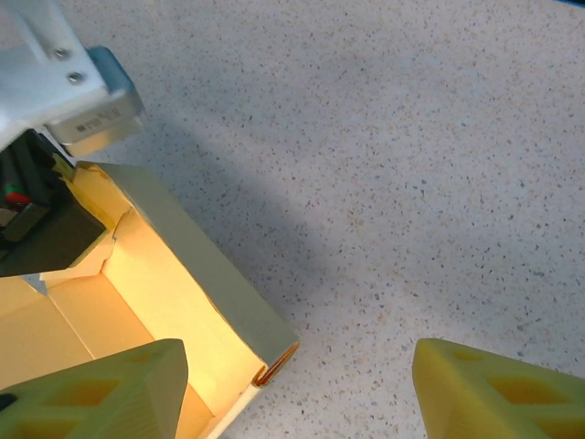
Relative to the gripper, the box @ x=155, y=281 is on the left.
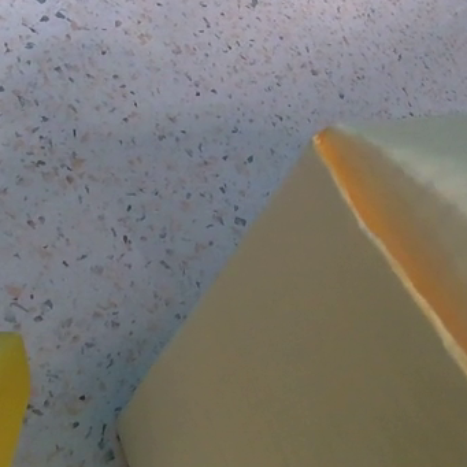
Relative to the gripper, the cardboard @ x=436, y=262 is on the right.
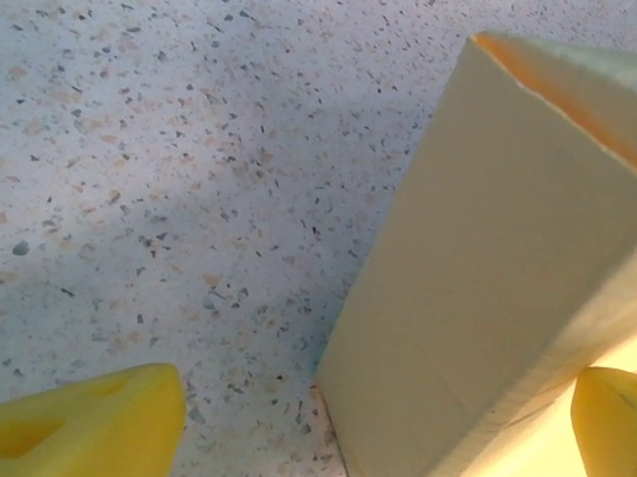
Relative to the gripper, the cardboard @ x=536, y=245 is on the right.
